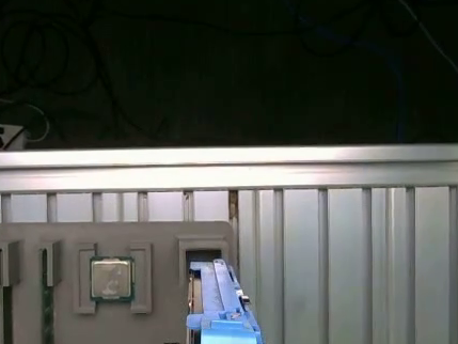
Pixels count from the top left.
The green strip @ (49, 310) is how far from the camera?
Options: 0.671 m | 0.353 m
0.353 m
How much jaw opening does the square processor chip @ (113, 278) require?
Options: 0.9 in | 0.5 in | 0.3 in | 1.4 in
1.4 in
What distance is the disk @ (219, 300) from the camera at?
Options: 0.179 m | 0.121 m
0.179 m
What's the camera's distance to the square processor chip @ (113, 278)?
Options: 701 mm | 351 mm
351 mm
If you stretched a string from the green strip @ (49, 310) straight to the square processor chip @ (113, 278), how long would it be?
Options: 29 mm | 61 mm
61 mm
